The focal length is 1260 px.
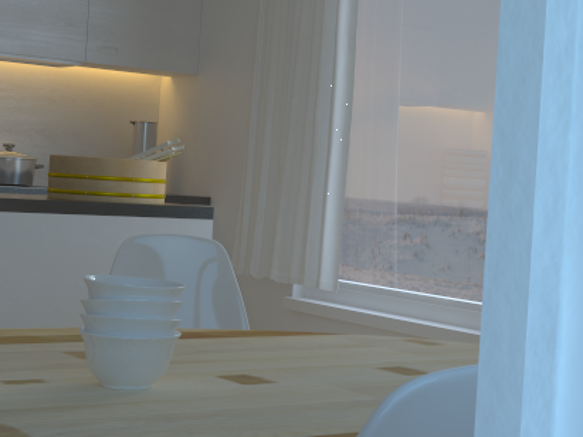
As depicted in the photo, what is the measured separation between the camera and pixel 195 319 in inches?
122

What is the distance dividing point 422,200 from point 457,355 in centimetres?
253

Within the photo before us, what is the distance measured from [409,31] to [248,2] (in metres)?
1.12

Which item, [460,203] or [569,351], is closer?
[569,351]

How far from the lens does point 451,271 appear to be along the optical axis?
4.78 m

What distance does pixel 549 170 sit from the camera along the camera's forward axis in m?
0.21

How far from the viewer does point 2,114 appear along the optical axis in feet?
20.2

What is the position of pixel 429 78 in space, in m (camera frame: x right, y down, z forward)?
(0.54, -0.55, 4.93)

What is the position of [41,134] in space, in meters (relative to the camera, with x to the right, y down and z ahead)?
(-1.22, -0.42, 6.27)

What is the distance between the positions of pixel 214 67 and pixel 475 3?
1790mm

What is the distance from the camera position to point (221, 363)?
218cm

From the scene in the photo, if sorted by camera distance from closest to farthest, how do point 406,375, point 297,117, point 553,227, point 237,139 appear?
point 553,227 < point 406,375 < point 297,117 < point 237,139

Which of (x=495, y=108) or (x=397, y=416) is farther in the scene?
(x=397, y=416)

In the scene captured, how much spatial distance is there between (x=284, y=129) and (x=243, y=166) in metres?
0.54

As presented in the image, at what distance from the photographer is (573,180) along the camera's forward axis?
0.21 metres

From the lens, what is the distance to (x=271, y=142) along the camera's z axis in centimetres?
556

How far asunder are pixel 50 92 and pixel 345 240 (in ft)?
6.02

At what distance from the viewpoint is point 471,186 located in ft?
15.4

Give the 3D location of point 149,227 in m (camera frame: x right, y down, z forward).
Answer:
(-0.44, 0.03, 3.95)

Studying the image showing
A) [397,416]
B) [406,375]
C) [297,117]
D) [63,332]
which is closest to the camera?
[397,416]

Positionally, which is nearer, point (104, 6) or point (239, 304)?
point (239, 304)

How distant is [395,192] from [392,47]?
1.96 ft

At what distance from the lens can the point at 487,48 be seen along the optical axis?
4654 mm
